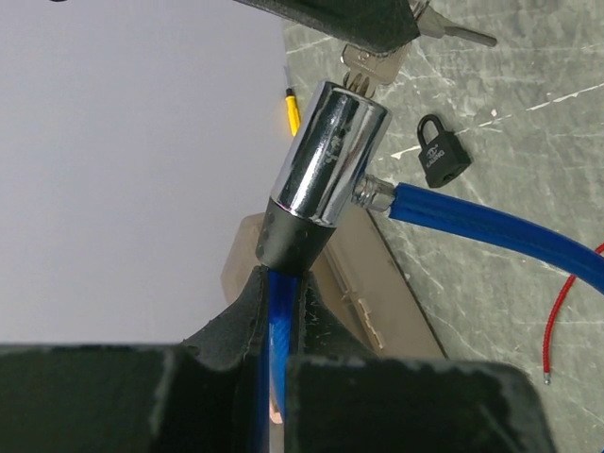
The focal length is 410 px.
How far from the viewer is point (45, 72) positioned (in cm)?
63.9

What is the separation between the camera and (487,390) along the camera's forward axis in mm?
32

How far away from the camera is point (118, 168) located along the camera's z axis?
68.2 cm

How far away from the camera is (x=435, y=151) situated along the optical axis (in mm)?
491

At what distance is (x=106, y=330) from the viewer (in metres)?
0.660

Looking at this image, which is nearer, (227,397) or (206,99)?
(227,397)

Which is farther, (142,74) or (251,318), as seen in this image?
(142,74)

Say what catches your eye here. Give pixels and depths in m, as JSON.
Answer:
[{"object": "small black padlock", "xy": [442, 151], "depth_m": 0.484}]

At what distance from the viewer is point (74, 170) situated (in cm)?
65.1

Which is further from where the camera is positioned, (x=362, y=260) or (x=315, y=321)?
(x=362, y=260)

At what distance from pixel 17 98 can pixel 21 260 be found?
0.246m

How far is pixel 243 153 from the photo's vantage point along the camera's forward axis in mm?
790

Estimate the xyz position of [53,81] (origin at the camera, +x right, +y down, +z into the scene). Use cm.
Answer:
(-39.3, -22.9, 64.4)

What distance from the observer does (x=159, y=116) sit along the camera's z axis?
71.9 cm

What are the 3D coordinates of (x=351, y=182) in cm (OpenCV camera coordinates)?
(1.5, -1.3, 12.0)

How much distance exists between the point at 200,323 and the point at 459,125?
53.3cm

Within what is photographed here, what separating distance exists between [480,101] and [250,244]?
1.126ft

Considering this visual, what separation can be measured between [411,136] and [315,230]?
47.8 centimetres
